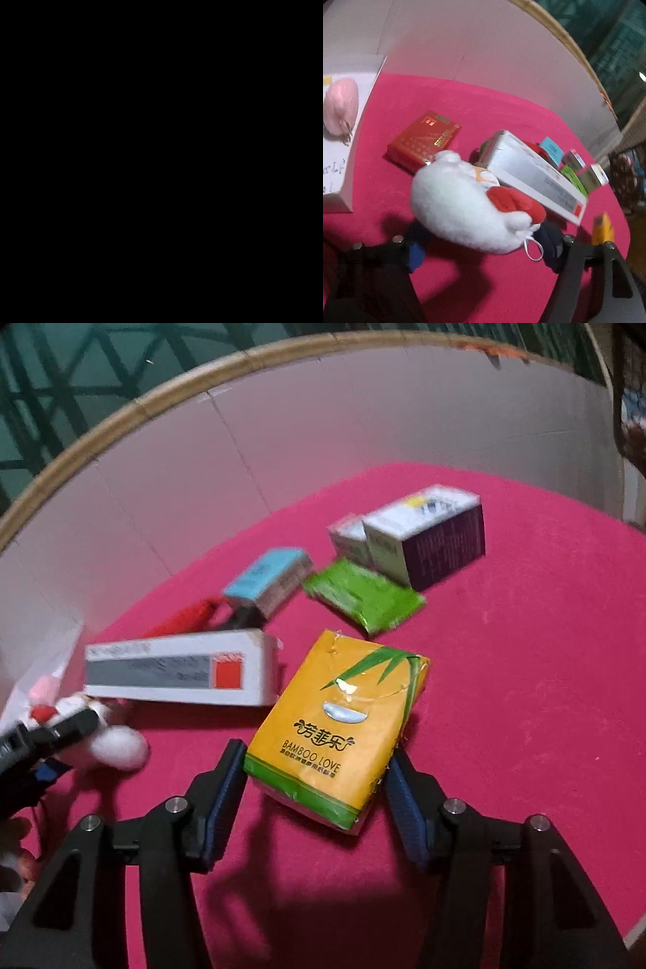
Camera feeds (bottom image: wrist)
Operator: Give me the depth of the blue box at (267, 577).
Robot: 25.5 cm from the camera.
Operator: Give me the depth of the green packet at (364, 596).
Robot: 21.5 cm from the camera.
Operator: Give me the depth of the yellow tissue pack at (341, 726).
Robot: 10.4 cm from the camera.
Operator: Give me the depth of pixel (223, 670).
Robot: 17.1 cm from the camera.
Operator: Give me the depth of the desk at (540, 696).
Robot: 12.7 cm from the camera.
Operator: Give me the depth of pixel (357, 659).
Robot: 12.0 cm from the camera.
